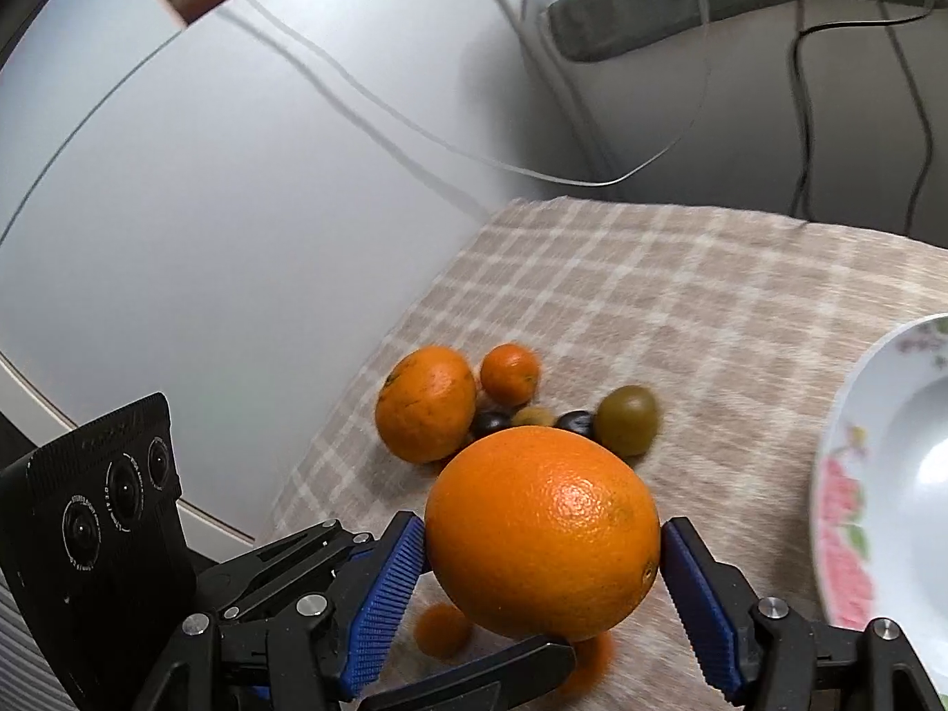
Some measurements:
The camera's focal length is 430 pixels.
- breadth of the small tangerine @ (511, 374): 37 mm
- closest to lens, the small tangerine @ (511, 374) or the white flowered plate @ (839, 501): The white flowered plate
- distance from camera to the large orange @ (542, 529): 96 mm
